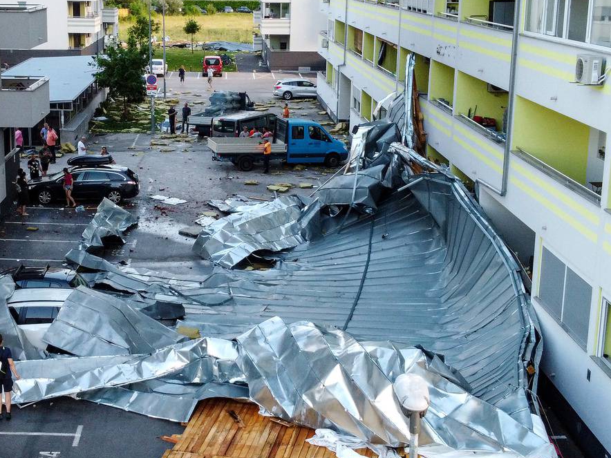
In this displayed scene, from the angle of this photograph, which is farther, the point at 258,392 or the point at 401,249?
the point at 401,249

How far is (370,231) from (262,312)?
4.83 meters

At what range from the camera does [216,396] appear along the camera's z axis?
17232 millimetres

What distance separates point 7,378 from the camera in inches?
688

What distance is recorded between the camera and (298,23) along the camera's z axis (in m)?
73.8

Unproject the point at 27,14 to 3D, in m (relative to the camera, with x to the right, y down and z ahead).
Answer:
(-8.57, -6.61, 29.36)

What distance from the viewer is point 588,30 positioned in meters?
17.5

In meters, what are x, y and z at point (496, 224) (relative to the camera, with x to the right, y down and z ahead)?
(4.62, -0.11, 24.35)

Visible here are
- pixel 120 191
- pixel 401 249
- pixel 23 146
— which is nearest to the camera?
pixel 401 249

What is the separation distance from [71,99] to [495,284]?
2653 cm

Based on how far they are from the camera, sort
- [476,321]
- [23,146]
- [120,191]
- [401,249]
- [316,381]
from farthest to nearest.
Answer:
[23,146]
[120,191]
[401,249]
[476,321]
[316,381]

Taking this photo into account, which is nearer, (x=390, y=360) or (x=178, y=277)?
(x=390, y=360)

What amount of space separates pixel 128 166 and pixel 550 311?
81.1ft

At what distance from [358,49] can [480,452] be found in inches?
1408

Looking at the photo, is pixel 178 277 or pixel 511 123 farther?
pixel 178 277

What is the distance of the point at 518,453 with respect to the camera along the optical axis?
14400mm

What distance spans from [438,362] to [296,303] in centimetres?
537

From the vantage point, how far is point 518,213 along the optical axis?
20.8 m

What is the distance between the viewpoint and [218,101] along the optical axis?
54008 mm

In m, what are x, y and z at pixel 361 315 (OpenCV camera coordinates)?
(1.16, 1.81, 20.75)

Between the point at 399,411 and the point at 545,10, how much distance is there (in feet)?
28.7

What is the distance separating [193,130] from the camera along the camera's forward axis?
4988 cm

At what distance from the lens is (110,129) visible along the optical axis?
165 ft
